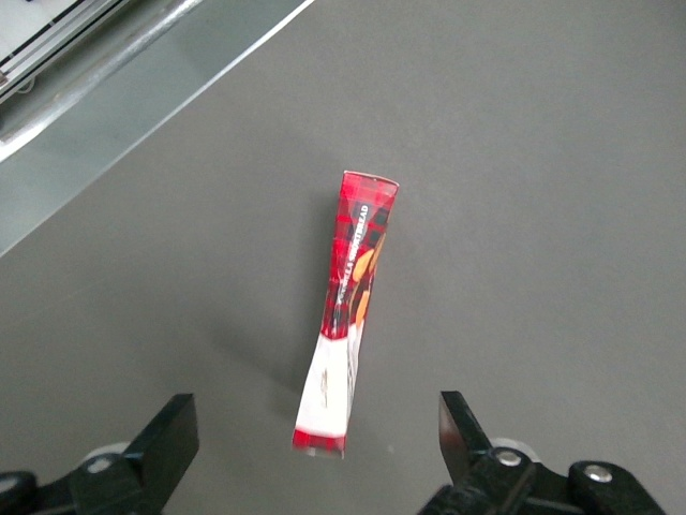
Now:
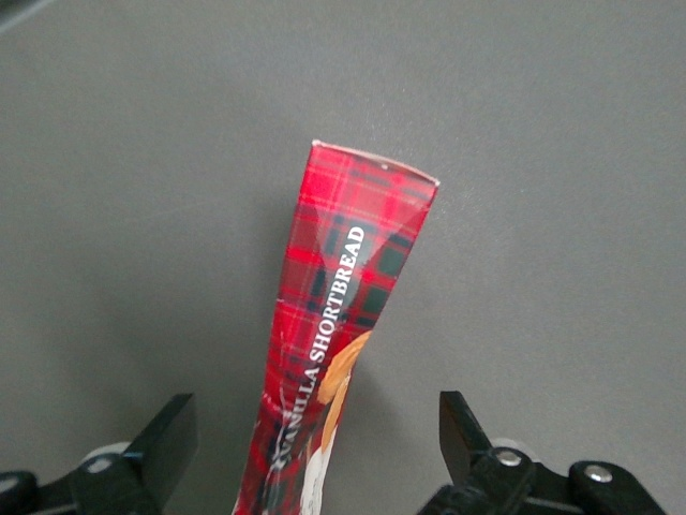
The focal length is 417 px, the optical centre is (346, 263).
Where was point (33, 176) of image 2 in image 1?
[189, 193]
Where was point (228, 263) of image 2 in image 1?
[297, 234]
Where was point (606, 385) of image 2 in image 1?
[523, 294]
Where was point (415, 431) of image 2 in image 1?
[409, 326]
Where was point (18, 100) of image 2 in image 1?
[179, 152]
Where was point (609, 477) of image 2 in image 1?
on the gripper
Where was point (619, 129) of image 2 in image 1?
[521, 140]
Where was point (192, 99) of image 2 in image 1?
[271, 143]
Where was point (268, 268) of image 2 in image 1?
[319, 236]
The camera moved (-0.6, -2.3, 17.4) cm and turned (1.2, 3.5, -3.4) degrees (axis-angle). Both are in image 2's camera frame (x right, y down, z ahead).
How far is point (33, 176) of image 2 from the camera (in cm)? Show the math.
In image 1: (189, 193)
Lens distortion: small
Corrected for the turn = (189, 193) rotated by (-1.2, -3.5, 3.4) degrees = (164, 190)
Shift in x = 164 - 33 = 131 px
Pixels from centre = 164 - 346 = -182 px
Depth = (focal length × move right - pixels from centre × move ahead) / shift = (417 × (-0.6) - (-182) × 17.4) / 131 = (-250.2 - (-3166.8)) / 131 = 2916.6 / 131 = 22.3 cm
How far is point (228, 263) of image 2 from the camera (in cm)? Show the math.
In image 1: (297, 234)
Lens distortion: small
Corrected for the turn = (297, 234) rotated by (-1.2, -3.5, 3.4) degrees = (273, 239)
Shift in x = 273 - 228 = 45 px
Pixels from centre = 273 - 346 = -73 px
Depth = (focal length × move right - pixels from centre × move ahead) / shift = (417 × (-0.6) - (-73) × 17.4) / 45 = (-250.2 - (-1270.2)) / 45 = 1020 / 45 = 22.7 cm
